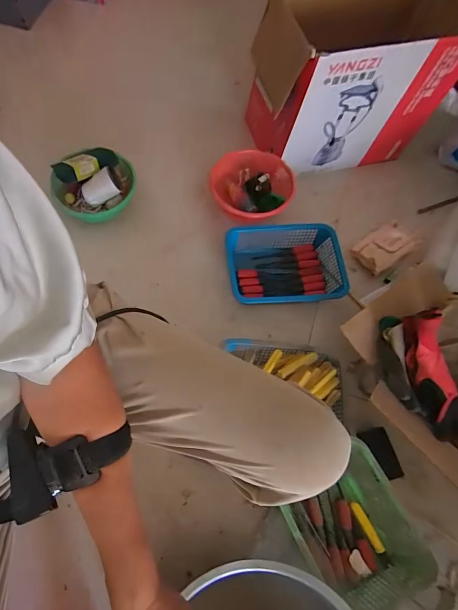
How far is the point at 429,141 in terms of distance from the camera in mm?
1471

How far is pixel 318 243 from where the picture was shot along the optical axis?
1007mm

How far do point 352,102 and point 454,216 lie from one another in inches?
16.14

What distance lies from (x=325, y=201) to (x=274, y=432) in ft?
3.186

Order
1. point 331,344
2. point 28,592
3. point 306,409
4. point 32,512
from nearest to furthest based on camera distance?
point 32,512, point 306,409, point 28,592, point 331,344

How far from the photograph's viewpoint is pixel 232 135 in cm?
135.2

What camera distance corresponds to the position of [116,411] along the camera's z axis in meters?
0.239

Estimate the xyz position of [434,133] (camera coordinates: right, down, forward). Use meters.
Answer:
(0.682, -0.565, 1.478)

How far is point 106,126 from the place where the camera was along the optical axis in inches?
58.20

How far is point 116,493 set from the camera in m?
0.212

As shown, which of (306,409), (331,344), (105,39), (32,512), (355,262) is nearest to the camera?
(32,512)

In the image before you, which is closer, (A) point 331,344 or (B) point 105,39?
(A) point 331,344

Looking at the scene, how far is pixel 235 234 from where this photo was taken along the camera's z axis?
931 millimetres

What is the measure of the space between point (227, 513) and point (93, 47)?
71.46 inches

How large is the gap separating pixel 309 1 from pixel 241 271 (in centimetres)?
68.6

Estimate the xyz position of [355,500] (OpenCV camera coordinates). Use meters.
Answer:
(0.255, 0.426, 0.707)

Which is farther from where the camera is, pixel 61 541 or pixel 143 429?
pixel 61 541

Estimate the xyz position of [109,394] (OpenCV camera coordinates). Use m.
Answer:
(-0.098, 0.075, 0.242)

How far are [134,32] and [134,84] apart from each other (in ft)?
0.632

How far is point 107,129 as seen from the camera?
1.471 meters

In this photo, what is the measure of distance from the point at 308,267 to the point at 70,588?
37.83 inches

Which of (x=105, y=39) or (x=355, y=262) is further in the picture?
(x=105, y=39)

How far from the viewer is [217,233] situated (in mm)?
965
